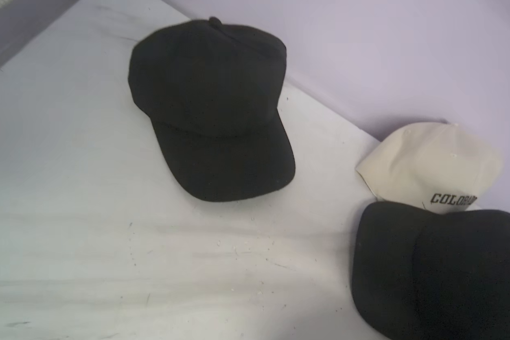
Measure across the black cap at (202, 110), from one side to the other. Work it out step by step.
Actual size ≈ 16.5 cm
Edges: (147, 114), (276, 105)
Apparent size = √((276 − 147)² + (114 − 105)²) = 129 px
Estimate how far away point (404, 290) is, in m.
0.34
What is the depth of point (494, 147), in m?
0.43
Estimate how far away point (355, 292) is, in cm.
34.1
